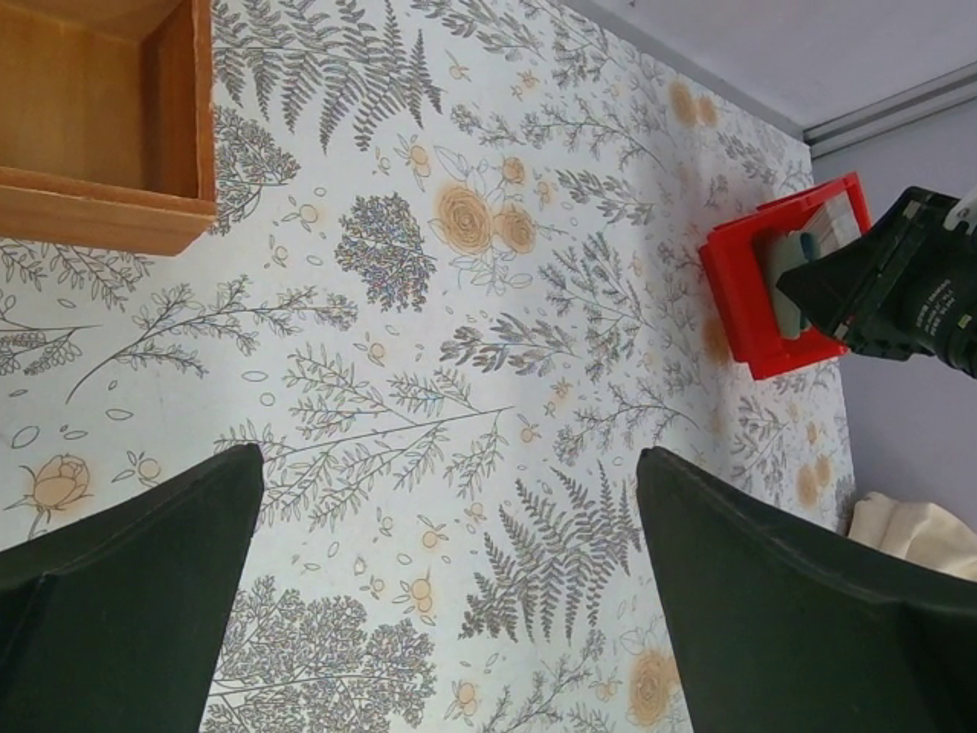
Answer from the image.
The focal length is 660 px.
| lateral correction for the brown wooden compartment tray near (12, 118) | Left. |
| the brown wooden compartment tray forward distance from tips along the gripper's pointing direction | 5.4 inches. |
